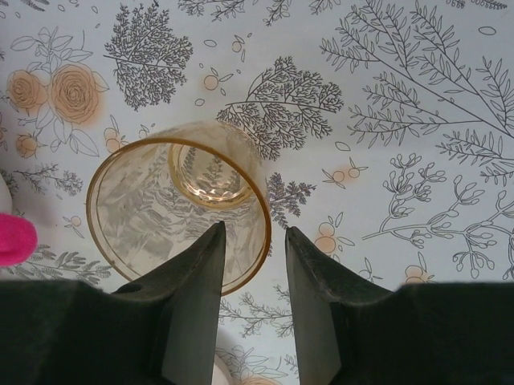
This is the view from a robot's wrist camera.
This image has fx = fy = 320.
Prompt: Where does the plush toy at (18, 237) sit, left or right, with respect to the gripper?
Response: left

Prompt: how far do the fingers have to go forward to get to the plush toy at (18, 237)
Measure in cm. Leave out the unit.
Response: 3.1

